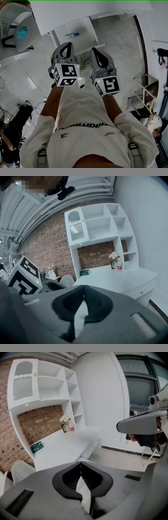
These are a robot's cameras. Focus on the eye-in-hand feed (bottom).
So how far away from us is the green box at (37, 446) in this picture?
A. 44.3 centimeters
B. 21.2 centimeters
A

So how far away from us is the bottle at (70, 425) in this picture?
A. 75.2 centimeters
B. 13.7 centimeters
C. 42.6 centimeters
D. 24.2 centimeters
A

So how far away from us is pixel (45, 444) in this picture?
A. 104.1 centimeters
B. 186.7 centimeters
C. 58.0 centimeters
C

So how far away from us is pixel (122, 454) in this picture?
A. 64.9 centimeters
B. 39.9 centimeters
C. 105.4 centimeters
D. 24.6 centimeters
C

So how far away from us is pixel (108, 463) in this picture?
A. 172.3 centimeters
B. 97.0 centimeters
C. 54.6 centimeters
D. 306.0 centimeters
B

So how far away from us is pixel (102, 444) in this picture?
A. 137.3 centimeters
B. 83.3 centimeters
A

